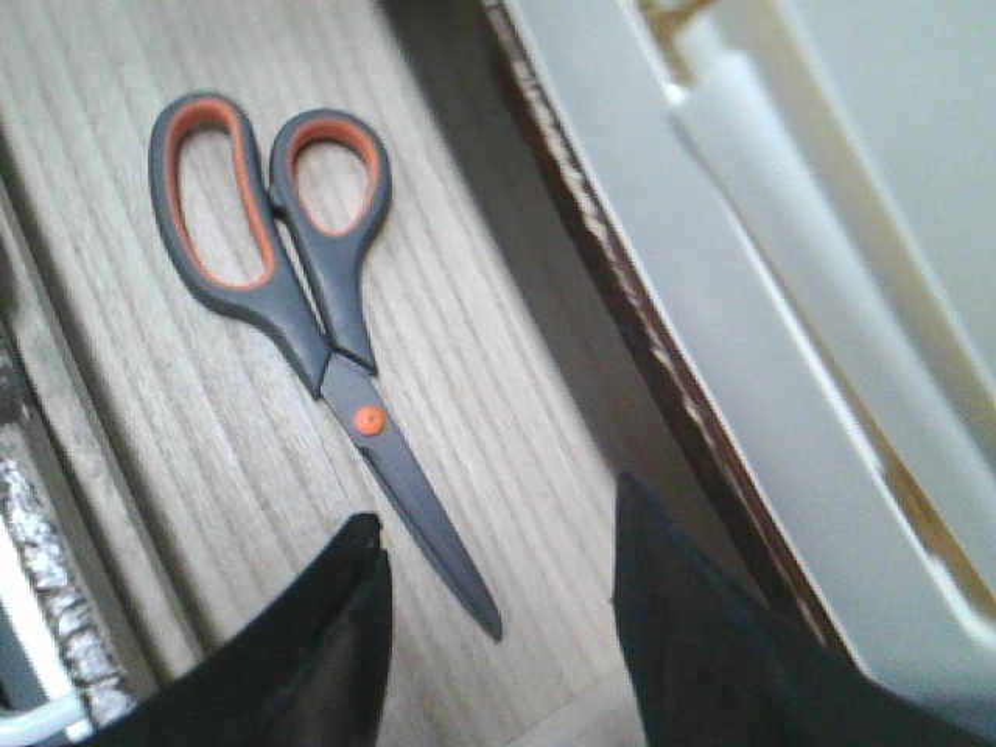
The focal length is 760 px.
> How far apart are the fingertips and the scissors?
0.143 metres
